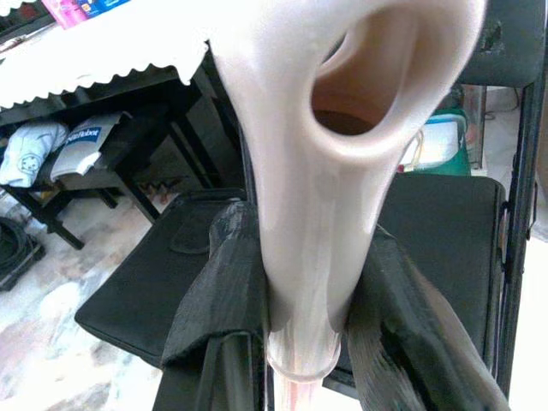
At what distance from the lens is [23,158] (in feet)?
3.514

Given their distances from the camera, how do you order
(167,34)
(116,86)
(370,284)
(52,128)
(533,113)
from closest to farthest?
(370,284), (533,113), (167,34), (116,86), (52,128)

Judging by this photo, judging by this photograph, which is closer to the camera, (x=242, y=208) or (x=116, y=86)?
(x=242, y=208)

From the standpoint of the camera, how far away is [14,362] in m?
1.143

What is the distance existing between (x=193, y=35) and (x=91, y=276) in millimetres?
1033

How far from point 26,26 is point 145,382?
42.16 inches

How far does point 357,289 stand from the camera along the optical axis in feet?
0.239

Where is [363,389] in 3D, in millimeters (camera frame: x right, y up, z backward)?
(18, -38, -70)

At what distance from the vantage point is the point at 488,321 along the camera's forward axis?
39.7 cm

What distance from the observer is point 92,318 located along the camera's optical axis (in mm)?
844

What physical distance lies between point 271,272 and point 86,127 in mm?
1139

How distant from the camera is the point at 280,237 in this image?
62 millimetres

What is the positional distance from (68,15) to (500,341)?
1.025 metres

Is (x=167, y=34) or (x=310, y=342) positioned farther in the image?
(x=167, y=34)

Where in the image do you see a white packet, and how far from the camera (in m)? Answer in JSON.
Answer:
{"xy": [80, 148], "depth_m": 0.990}

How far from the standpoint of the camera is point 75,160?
967 millimetres

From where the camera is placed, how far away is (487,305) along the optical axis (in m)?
0.410

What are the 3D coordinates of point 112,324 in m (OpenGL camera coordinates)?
(-0.384, -0.283, -0.814)
